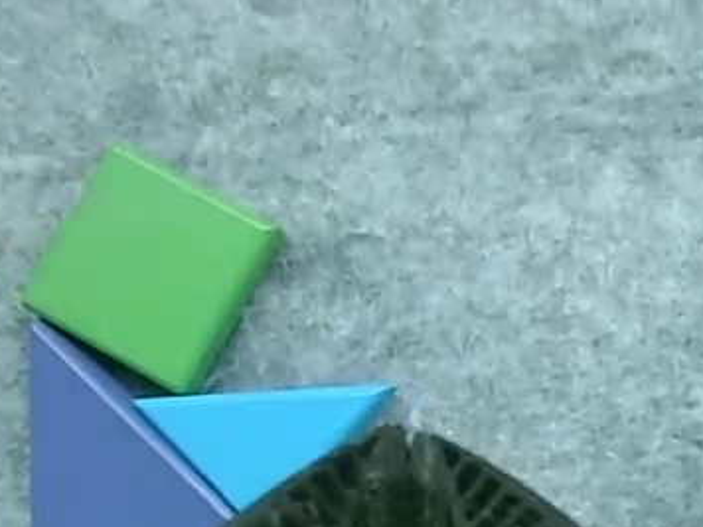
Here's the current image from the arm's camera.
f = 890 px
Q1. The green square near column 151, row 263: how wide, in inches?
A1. roughly 1.4 in

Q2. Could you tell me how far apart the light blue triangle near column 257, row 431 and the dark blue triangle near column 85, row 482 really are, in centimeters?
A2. roughly 3.2 cm

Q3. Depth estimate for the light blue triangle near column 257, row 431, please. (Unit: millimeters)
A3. roughly 155 mm

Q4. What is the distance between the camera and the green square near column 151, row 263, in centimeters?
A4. roughly 16.1 cm

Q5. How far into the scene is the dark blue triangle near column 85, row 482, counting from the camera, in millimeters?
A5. roughly 157 mm

